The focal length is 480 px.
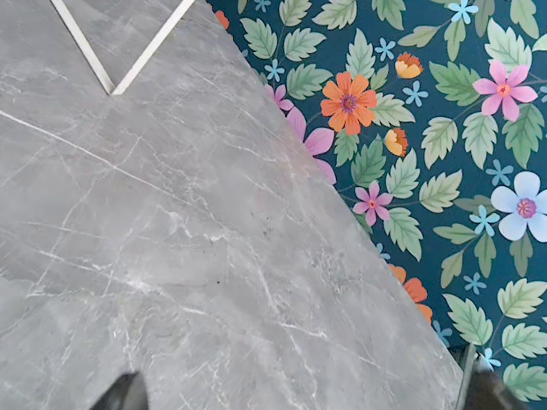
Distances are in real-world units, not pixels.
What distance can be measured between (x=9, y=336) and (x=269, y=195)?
0.978 ft

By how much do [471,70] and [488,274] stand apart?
264 millimetres

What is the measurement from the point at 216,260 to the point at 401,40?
404 mm

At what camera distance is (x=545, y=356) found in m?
0.641

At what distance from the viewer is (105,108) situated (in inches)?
17.09

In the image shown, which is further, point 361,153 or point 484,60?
point 361,153

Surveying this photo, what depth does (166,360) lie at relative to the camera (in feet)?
1.140

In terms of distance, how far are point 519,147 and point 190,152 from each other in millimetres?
419

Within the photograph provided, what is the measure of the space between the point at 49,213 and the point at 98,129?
96 millimetres

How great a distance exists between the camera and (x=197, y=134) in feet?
1.670

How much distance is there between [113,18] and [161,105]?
0.115m

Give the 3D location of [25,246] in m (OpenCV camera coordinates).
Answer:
(-0.154, 0.021, 0.320)

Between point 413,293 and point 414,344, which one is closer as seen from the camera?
point 414,344

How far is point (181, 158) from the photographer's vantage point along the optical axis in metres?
0.470

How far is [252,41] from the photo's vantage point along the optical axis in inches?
29.93

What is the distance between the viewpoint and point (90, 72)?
1.454 feet

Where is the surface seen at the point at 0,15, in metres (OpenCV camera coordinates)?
(-0.230, -0.152, 0.405)

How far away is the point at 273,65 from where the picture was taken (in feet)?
2.466

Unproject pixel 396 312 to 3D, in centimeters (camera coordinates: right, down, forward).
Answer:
(15.1, 11.9, 59.5)

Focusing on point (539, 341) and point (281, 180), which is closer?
point (281, 180)

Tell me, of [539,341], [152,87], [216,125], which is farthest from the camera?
[539,341]

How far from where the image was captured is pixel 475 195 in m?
0.640

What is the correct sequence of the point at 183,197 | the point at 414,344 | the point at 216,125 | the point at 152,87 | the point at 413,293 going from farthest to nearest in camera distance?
1. the point at 413,293
2. the point at 414,344
3. the point at 216,125
4. the point at 152,87
5. the point at 183,197
